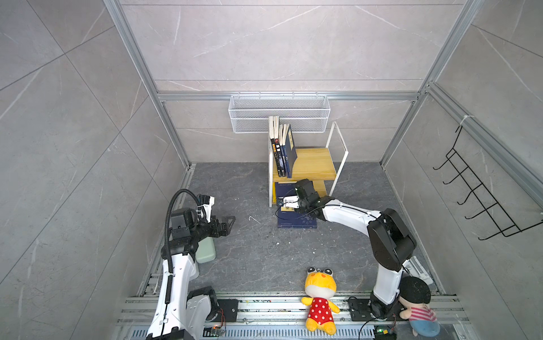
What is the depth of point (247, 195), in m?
1.091
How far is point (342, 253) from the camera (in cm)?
89.1
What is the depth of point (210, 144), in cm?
116.1
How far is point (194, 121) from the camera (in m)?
1.059
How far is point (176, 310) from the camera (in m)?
0.426
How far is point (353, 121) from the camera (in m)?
1.063
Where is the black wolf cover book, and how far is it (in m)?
(279, 150), 0.777 m
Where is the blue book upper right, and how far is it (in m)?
(283, 128), 0.816 m
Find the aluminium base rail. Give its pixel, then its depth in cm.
(263, 317), 74.1 cm
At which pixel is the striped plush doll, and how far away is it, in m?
(422, 319), 0.678 m
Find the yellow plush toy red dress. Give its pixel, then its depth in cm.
(320, 285), 73.6 cm
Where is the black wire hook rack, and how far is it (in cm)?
(506, 227), 59.3 cm
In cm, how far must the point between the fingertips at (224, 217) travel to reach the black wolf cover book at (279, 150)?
33.4
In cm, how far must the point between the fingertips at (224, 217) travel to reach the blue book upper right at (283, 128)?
42.0
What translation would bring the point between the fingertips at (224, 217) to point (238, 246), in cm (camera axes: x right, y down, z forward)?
3.7, 14.3, 10.4
